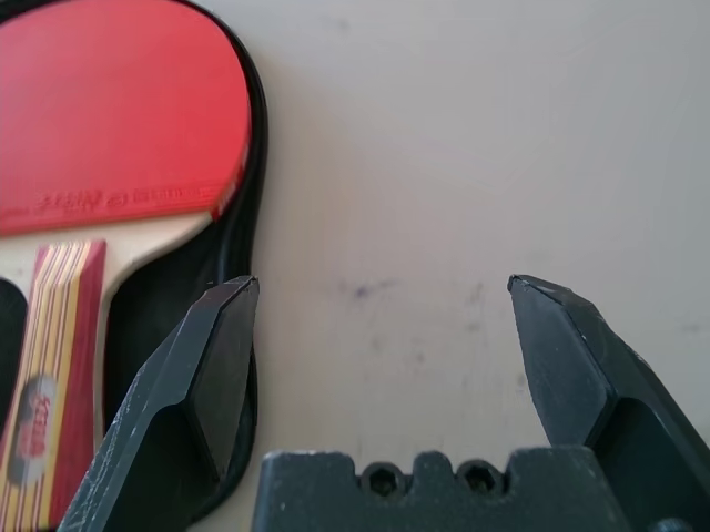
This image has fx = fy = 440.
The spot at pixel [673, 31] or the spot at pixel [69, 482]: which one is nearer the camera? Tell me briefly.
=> Closer: the spot at pixel [69, 482]
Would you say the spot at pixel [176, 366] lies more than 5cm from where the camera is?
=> yep
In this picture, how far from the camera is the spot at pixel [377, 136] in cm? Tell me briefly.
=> Around 23.5cm.
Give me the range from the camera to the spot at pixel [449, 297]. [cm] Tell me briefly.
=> 19.5cm.
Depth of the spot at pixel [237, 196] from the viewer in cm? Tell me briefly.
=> I'd say 19.9cm.
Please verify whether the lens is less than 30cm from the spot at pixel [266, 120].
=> yep
